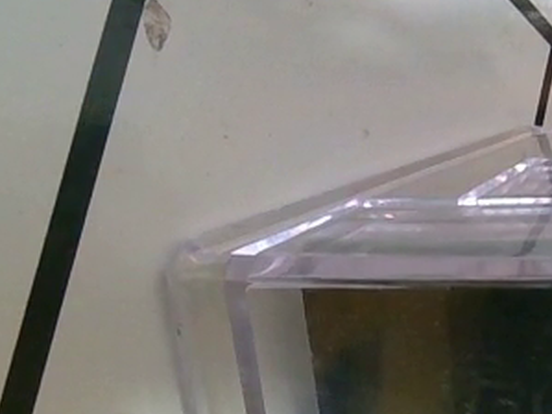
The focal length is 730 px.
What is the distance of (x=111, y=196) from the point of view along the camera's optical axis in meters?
0.088

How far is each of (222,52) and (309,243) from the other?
1.09 inches

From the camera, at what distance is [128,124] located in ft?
0.294

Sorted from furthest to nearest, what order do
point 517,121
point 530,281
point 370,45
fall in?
point 517,121, point 370,45, point 530,281

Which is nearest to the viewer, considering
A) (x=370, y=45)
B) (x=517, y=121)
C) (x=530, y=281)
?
(x=530, y=281)

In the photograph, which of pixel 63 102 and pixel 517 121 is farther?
pixel 517 121

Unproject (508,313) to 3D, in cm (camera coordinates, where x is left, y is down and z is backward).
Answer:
(-2.6, 1.2, -7.9)

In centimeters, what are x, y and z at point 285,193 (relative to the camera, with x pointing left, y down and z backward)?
(-0.2, -0.2, -10.7)

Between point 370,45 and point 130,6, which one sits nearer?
point 130,6

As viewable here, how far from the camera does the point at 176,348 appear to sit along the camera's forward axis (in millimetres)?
96

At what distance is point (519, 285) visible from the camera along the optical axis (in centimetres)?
7.8

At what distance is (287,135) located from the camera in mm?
107

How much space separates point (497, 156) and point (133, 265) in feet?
0.255

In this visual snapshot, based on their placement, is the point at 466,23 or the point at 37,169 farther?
the point at 466,23

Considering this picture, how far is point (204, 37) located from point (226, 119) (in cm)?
1.0

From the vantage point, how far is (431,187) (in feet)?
0.391

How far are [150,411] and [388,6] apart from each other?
0.239 ft

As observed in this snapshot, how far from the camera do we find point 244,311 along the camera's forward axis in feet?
0.330

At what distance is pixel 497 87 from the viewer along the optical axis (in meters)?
0.145

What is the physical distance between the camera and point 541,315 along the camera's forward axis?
0.249ft

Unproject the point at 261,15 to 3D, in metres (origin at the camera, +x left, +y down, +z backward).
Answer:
(0.002, -0.026, -0.102)

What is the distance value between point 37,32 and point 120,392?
42mm

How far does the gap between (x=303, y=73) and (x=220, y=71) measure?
0.015 m
